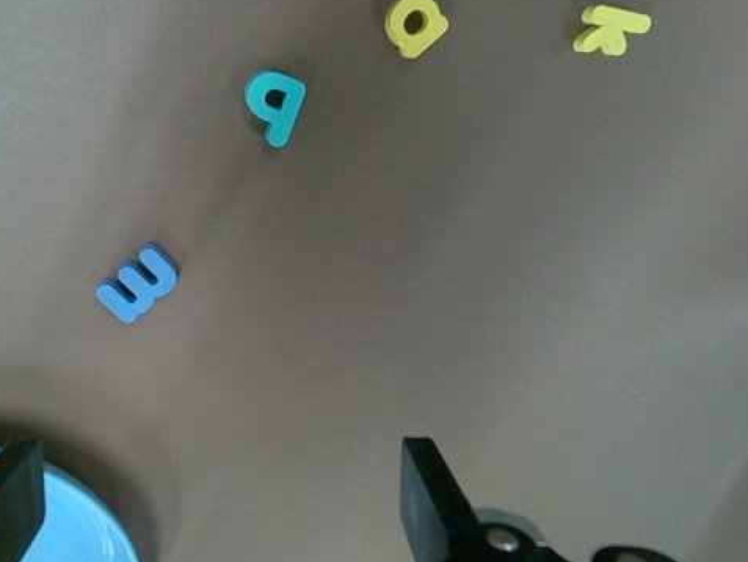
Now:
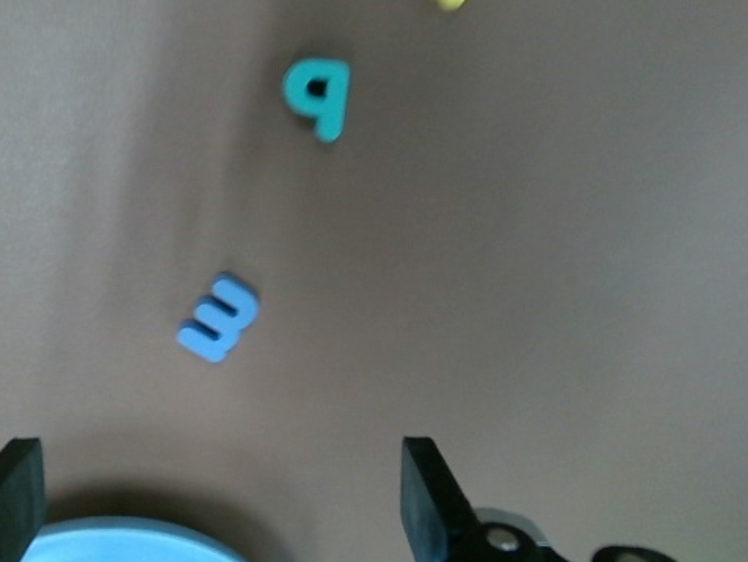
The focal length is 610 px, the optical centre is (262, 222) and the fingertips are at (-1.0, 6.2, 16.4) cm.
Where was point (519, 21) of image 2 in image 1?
[463, 84]
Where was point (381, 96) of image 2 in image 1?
[330, 119]
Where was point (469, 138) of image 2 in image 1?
[400, 173]
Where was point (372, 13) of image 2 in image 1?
[339, 44]
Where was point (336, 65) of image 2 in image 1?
[295, 82]
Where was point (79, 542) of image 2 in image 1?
out of view
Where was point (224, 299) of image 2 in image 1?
[147, 266]
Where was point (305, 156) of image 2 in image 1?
[251, 155]
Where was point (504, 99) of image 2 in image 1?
[436, 147]
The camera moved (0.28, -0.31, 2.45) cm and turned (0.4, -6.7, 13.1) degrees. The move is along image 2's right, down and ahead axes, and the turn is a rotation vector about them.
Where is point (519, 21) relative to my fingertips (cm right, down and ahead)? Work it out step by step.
Same point in image 1: (463, 84)
Lens distortion: small, but the parallax is too slight for a reliable depth
Depth by eye ≈ 25.4 cm
Right of the camera = (x - centre x) · depth / focal length = (519 - 262) · 25.4 / 610 = 10.7 cm
Down from the camera = (y - centre y) · depth / focal length = (21 - 222) · 25.4 / 610 = -8.4 cm
Offset = (right, down, depth) - fingertips = (10.7, -8.4, 25.4) - (-1.0, 6.2, 16.4) = (11.7, -14.6, 9.0) cm
Between the fingers? no
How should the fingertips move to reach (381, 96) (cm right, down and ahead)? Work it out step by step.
Same point in image 1: (330, 119)
Lens distortion: small
Without the rotation = (330, 119) rotated by (-0.4, 6.7, -13.1) degrees = (377, 100)
Shift in x = 377 - 381 = -4 px, too small to triangulate
Depth by eye ≈ 25.5 cm
Right of the camera = (x - centre x) · depth / focal length = (381 - 262) · 25.5 / 610 = 5.0 cm
Down from the camera = (y - centre y) · depth / focal length = (96 - 222) · 25.5 / 610 = -5.3 cm
Offset = (right, down, depth) - fingertips = (5.0, -5.3, 25.5) - (-1.0, 6.2, 16.4) = (6.0, -11.5, 9.1) cm
Between the fingers? no
